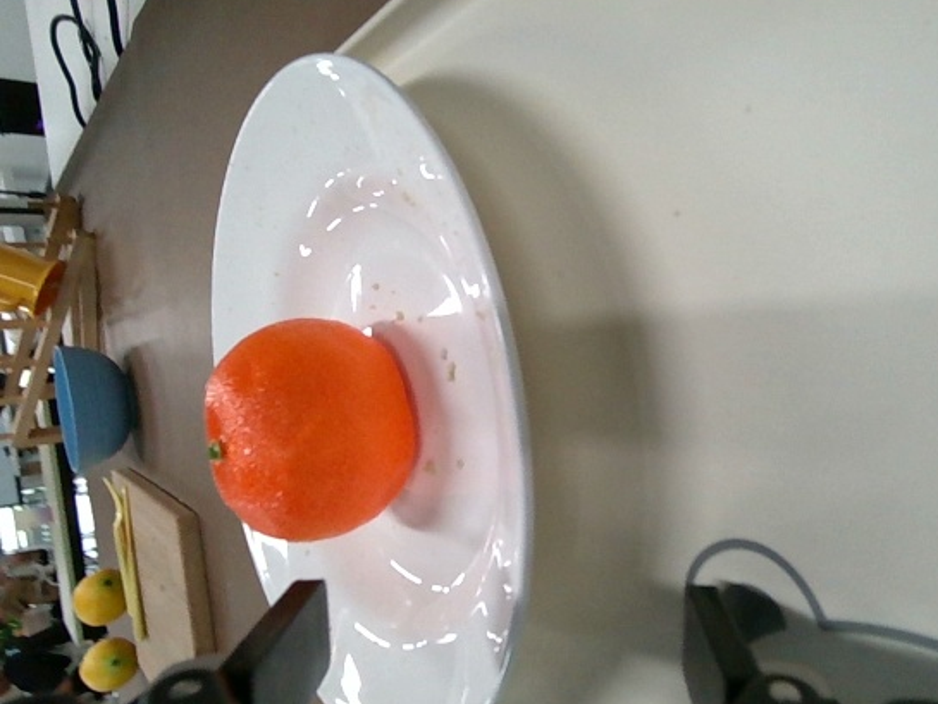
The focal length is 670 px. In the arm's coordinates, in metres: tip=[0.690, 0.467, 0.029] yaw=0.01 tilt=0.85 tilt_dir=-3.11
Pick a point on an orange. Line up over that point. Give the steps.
Orange: pixel (310, 431)
Spot straight below the gripper: (572, 579)
Gap right in the picture ≈ -0.066 m
Gap up in the picture ≈ 0.037 m
Picture right, in the arm's axes = (cos(yaw), sin(yaw)) = (cos(0.01), sin(0.01)) = (1.000, 0.010)
Picture up, in the arm's axes = (-sin(yaw), cos(yaw)) = (-0.010, 1.000)
Move = gap right * picture right + gap up * picture up = -0.066 * (1.000, 0.010) + 0.037 * (-0.010, 1.000) = (-0.066, 0.036) m
Target = tip + move = (0.690, 0.467) + (-0.066, 0.036) = (0.624, 0.503) m
Length of the move = sqrt((-0.066)^2 + 0.036^2) = 0.075 m
Lined up to begin with (within 0.02 m)? 0.075 >= 0.02, so no
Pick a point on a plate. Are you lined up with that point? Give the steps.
Plate: pixel (346, 171)
Spot straight below the gripper: (572, 579)
Gap right in the picture ≈ -0.092 m
Gap up in the picture ≈ 0.116 m
Picture right, in the arm's axes = (cos(yaw), sin(yaw)) = (cos(0.01), sin(0.01)) = (1.000, 0.010)
Picture up, in the arm's axes = (-sin(yaw), cos(yaw)) = (-0.010, 1.000)
Move = gap right * picture right + gap up * picture up = -0.092 * (1.000, 0.010) + 0.116 * (-0.010, 1.000) = (-0.093, 0.115) m
Target = tip + move = (0.690, 0.467) + (-0.093, 0.115) = (0.597, 0.582) m
Length of the move = sqrt((-0.093)^2 + 0.115^2) = 0.148 m
Lined up (within 0.02 m)? 0.148 >= 0.02, so no
